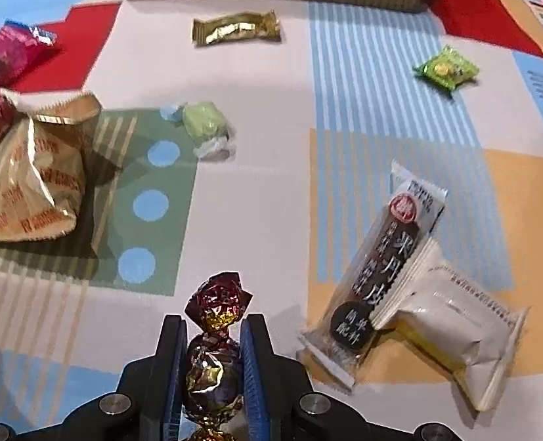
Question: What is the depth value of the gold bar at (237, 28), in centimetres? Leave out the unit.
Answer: 24.9

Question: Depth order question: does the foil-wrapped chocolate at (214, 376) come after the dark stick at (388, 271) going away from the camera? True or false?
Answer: false

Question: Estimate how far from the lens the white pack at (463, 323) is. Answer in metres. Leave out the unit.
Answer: 0.135

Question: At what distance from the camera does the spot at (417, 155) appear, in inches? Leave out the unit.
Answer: 8.2

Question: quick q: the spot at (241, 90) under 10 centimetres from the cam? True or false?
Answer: false

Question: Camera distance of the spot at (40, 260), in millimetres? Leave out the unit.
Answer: 169

